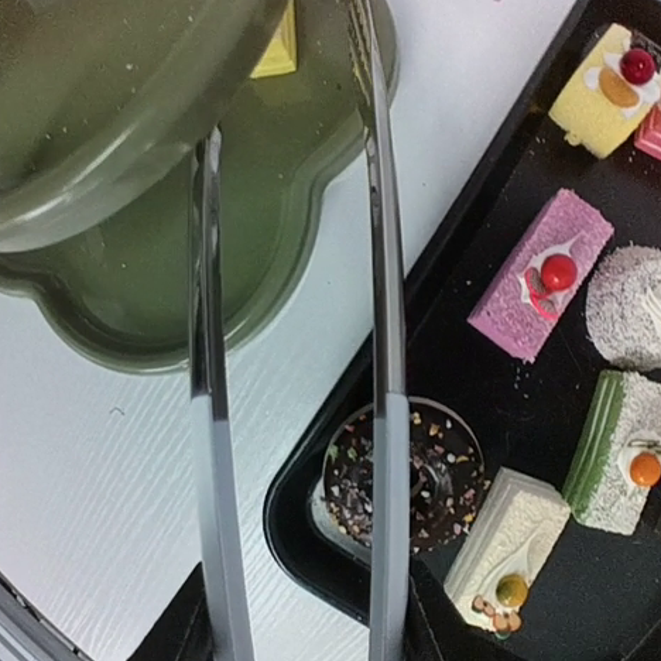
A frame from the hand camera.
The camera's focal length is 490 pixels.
[INFO] fingertips to the black tray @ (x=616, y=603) along approach axis: 0.048 m
[INFO] the cherry @ (x=639, y=67) vert. offset from the gripper's centerline, wrist cam: 0.119 m up
[INFO] claw tip to the chocolate doughnut distance: 0.100 m
[INFO] in-plane offset from the gripper axis to the black tray: 0.159 m to the right / 0.123 m down
[INFO] lateral correction for the cherry @ (x=639, y=67): right
